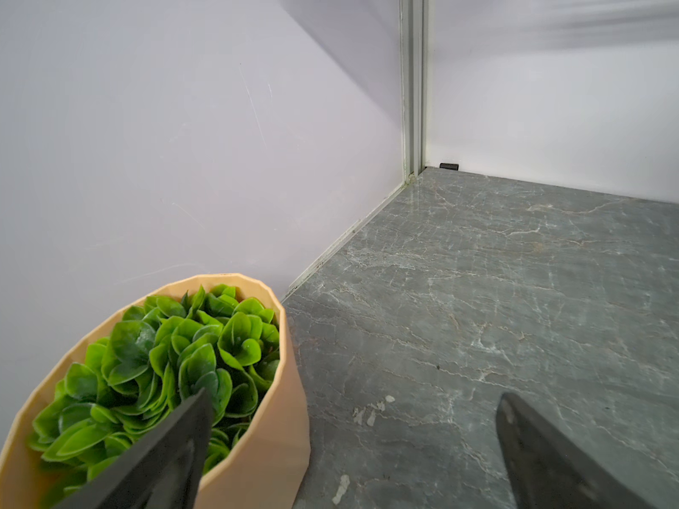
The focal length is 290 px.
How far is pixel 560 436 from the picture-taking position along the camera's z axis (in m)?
0.072

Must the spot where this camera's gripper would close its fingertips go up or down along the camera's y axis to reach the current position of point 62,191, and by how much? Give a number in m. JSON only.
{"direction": "up", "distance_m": 0.091}

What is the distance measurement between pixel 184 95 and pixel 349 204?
0.266 metres

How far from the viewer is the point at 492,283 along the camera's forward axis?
1.028 feet

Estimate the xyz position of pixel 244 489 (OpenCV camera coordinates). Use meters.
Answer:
(-0.042, 0.098, 0.130)

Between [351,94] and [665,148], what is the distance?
0.422 metres

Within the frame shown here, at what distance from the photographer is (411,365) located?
0.855 ft

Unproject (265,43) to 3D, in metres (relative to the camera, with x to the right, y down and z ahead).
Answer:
(-0.075, -0.202, 0.291)

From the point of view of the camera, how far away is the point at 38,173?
0.647 feet

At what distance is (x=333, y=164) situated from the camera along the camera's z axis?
0.413 metres

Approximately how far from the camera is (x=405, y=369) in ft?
0.849

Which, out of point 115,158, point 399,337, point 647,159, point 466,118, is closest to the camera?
point 115,158

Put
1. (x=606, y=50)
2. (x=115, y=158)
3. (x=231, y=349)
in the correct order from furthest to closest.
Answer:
(x=606, y=50)
(x=115, y=158)
(x=231, y=349)

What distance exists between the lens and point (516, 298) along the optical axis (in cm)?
29.4

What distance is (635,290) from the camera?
0.274 m

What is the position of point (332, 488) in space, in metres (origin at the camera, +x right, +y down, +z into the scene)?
(-0.004, 0.155, 0.204)

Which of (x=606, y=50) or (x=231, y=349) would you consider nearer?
(x=231, y=349)

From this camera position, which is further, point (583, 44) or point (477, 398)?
point (583, 44)

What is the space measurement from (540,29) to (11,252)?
603mm

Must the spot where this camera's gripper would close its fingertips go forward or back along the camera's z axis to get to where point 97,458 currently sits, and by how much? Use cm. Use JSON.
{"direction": "forward", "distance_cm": 4.4}

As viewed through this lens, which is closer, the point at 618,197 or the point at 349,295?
the point at 349,295

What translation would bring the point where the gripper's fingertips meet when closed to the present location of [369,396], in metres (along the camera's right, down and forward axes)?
(0.025, 0.064, 0.152)

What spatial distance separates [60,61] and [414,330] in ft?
1.104

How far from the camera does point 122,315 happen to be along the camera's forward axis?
192mm

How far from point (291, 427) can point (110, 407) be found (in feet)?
0.310

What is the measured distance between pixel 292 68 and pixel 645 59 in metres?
0.427

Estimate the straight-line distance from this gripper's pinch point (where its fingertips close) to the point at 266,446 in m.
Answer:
0.061
